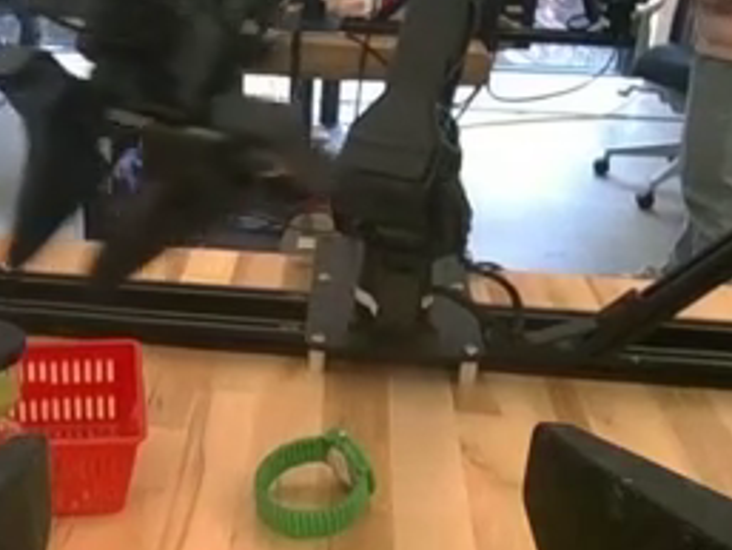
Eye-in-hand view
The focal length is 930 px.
<question>How far off is the surface at x=573, y=186 from whoever took this picture? Round it.</question>
<answer>around 143 inches</answer>
<question>depth of the surface at x=346, y=226
Round it.</question>
<answer>around 26 inches</answer>
<question>Can you tell how far the surface at x=212, y=180 is from the camera? Round it.</question>
<answer>around 15 inches</answer>
<question>Give me the depth of the surface at x=206, y=223. Round it.</question>
<answer>around 15 inches</answer>
<question>Which one is closer up, the surface at x=126, y=320 or the surface at x=200, y=494?</question>
<answer>the surface at x=200, y=494</answer>
